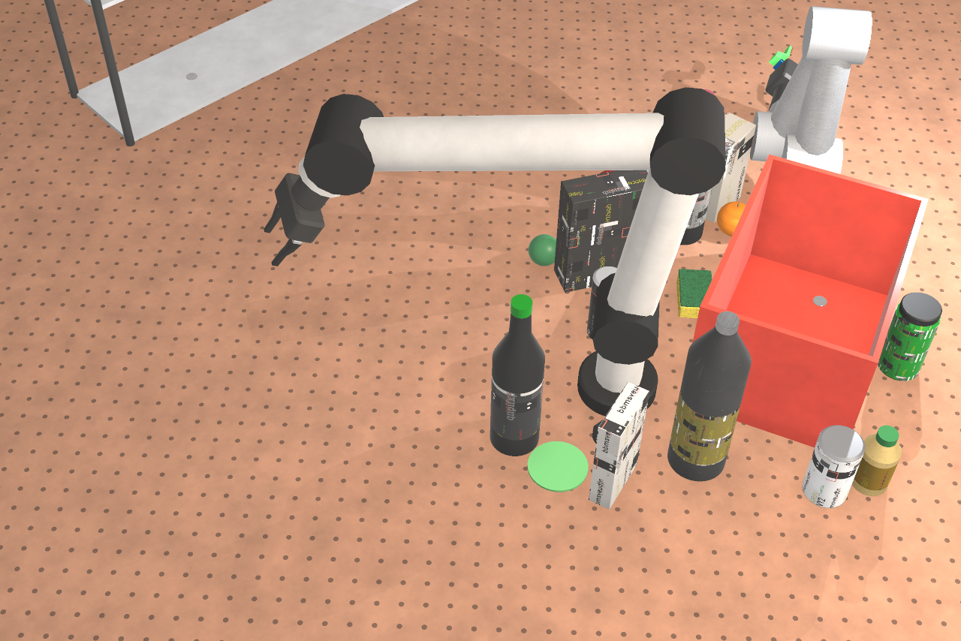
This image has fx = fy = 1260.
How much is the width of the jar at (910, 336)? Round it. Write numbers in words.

Seven centimetres.

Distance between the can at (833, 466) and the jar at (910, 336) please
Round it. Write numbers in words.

Thirty centimetres.

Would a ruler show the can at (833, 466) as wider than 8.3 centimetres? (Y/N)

N.

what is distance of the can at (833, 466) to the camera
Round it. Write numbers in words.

One hundred seventy-nine centimetres.

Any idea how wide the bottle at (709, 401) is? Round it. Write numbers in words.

Nine centimetres.

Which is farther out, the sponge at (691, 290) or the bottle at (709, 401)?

The sponge.

